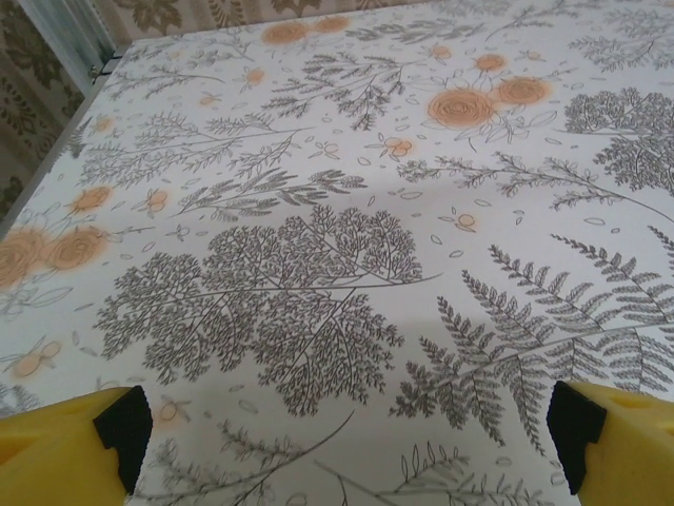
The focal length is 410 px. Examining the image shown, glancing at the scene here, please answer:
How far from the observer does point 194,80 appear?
32.2 cm

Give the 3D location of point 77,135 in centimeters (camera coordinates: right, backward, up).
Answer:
(-19.3, -29.8, 8.7)

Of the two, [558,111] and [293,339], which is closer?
[293,339]

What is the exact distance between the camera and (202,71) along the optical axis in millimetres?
330

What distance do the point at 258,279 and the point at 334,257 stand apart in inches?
1.50

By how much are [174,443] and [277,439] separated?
1.61 inches

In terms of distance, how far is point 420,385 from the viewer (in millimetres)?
158

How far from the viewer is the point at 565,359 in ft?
0.513

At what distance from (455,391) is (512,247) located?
75 millimetres

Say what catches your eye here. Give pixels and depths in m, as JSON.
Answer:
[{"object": "bare floral table", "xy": [316, 158], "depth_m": 0.246}]

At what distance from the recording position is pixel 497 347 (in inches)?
6.41

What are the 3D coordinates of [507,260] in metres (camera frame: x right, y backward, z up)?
(0.076, -0.186, -0.003)

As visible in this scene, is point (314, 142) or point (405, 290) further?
point (314, 142)

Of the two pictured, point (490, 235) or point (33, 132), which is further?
point (33, 132)

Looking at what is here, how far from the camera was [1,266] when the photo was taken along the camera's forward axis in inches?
8.95

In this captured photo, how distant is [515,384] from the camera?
15.4 cm

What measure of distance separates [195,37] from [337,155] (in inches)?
8.94

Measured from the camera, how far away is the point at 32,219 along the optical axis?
0.248 metres
